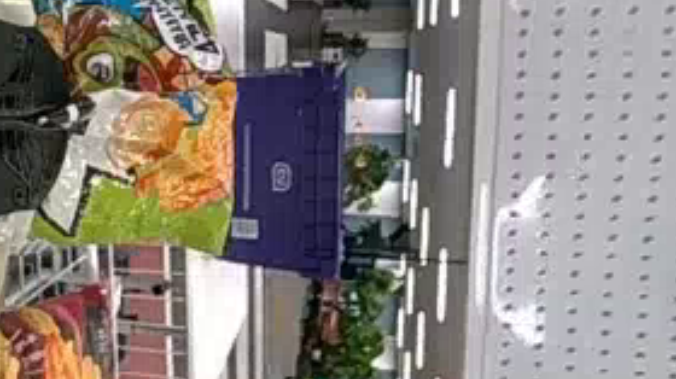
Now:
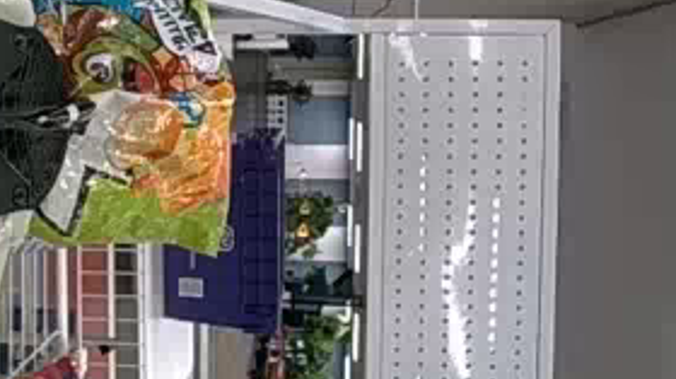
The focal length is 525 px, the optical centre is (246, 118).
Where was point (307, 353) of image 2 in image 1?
[360, 305]
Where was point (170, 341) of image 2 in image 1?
[223, 284]
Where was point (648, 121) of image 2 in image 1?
out of view
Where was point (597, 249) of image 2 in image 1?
out of view
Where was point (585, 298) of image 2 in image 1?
out of view
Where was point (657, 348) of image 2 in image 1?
out of view
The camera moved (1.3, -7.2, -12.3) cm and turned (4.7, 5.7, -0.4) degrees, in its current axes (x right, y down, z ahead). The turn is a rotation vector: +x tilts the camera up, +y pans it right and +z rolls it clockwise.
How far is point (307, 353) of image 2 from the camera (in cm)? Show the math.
Match in image 1: (360, 305)
Lens distortion: small
Without the rotation = (360, 305) rotated by (-4.7, -5.7, 0.4) degrees = (308, 352)
Disparity in x = 308 − 307 = 1 px, too small to triangulate
Depth by eye ≈ 963.2 cm
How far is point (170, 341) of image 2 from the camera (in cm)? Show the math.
Match in image 1: (223, 284)
Lens distortion: small
Without the rotation = (223, 284) rotated by (-4.7, -5.7, 0.4) degrees = (167, 334)
Disparity in y = 334 − 341 = -7 px, too small to triangulate
Depth by eye ≈ 158.6 cm
